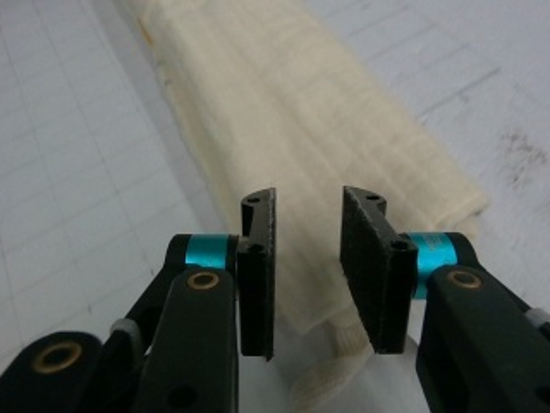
Depth estimate for pixel [284, 40], please. I need it in centimetres. 18.3
Along the viewing direction, how far away is pixel [47, 276], in centimetres? 13.5
Estimate the true distance between pixel [267, 302] and pixel [14, 141]. I need it in centimetres. 16.1
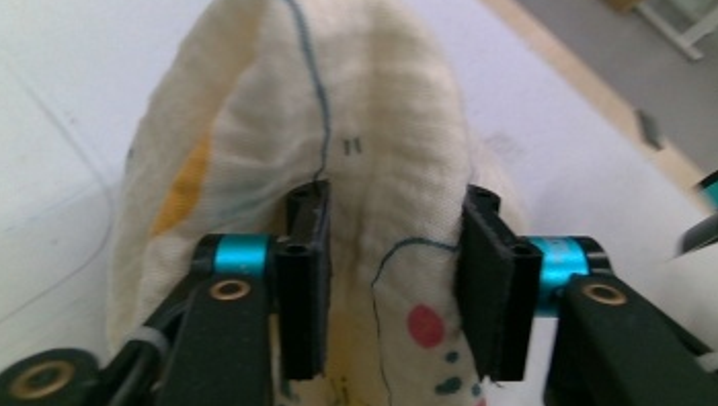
Depth estimate for pixel [450, 400], please. I need it in centimetres. 9.8
Along the viewing direction, how far away is pixel [706, 27], in centimetres? 271.6
Estimate the true distance between pixel [411, 402] and pixel [716, 388]. I need it in centimetres. 6.3
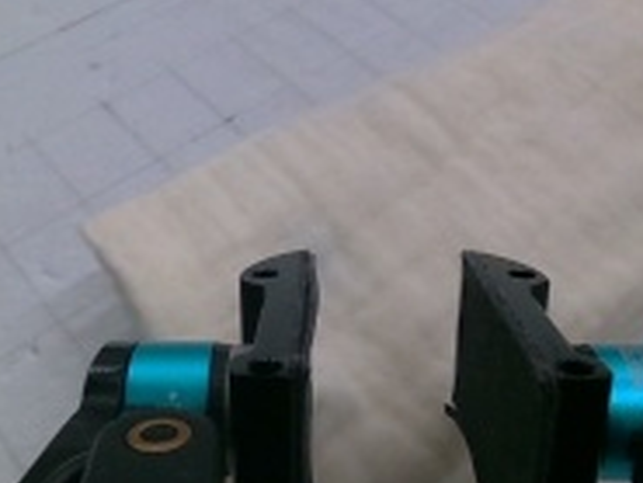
Depth estimate for pixel [53, 411], please. I need it in centimetres. 13.4
Along the viewing direction, how far away is pixel [599, 199], in centimetres? 15.2
Estimate the true distance between pixel [85, 248] and pixel [53, 411]. I need it in centimetres. 3.7
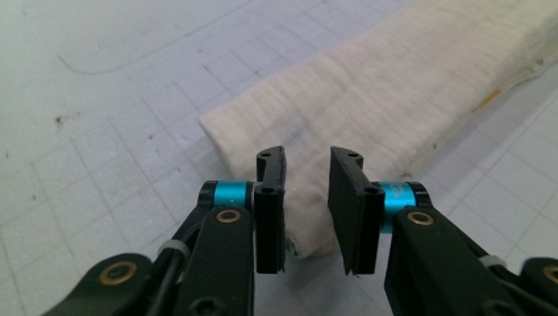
Depth estimate for pixel [74, 28], please. I need it in centimetres. 18.6
Along the viewing direction, how far away is pixel [488, 232], in centimetres? 11.6
Estimate the true distance between pixel [319, 237] and pixel [16, 149]. I need it in centimetres. 15.2
